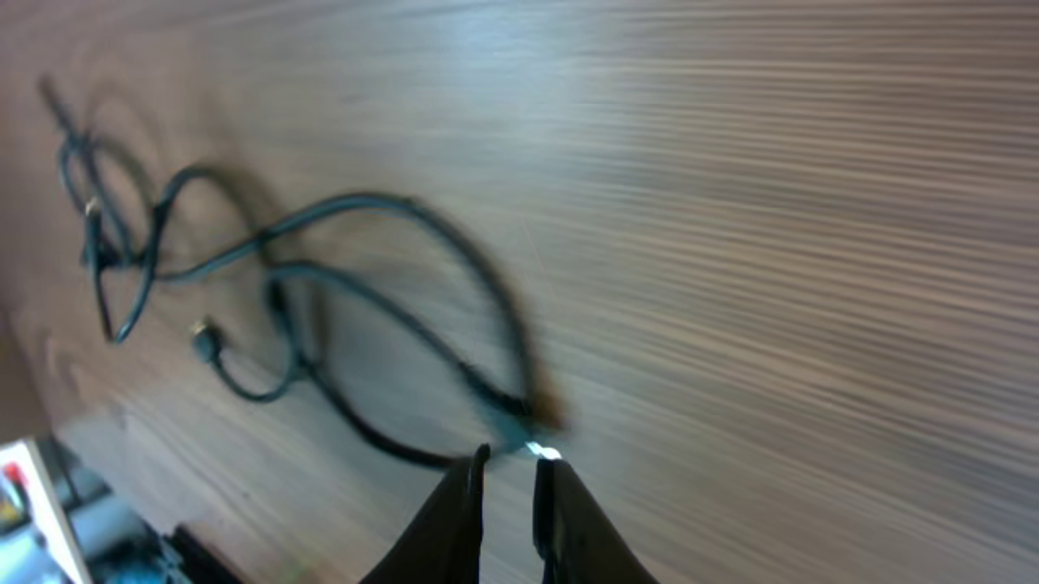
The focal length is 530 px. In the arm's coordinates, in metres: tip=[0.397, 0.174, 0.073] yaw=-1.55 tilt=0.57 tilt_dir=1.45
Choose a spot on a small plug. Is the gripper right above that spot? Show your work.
Small plug: pixel (206, 343)
Where the gripper would land: (661, 327)
Error right in the picture ≈ -0.294 m
Error up in the picture ≈ -0.083 m
Picture right, in the arm's axes = (cos(yaw), sin(yaw)) = (cos(-1.55), sin(-1.55)) = (0.021, -1.000)
Picture up, in the arm's axes = (-sin(yaw), cos(yaw)) = (1.000, 0.021)
Move = error right × picture right + error up × picture up = -0.294 × (0.021, -1.000) + (-0.083) × (1.000, 0.021) = (-0.089, 0.292) m
Goal = tip + move = (0.397, 0.174) + (-0.089, 0.292) = (0.308, 0.466) m
Distance to move = √((-0.089)² + 0.292²) = 0.305 m
Lined up (within 0.02 m)? 0.305 ≥ 0.02, so no
